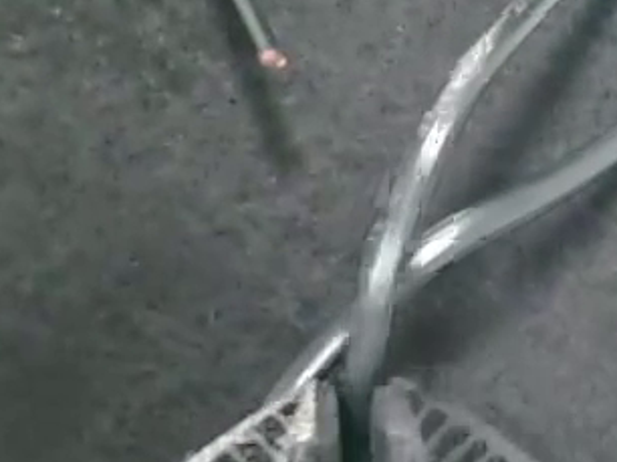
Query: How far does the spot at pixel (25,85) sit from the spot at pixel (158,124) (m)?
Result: approx. 0.020 meters
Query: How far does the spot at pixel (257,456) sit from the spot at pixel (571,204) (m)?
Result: approx. 0.064 meters
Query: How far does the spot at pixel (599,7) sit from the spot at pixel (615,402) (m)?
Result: approx. 0.065 meters
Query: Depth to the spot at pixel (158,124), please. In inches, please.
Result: approx. 5.6 inches
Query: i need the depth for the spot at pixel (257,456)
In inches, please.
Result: approx. 4.3 inches
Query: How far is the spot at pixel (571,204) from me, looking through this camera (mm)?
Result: approx. 140 millimeters
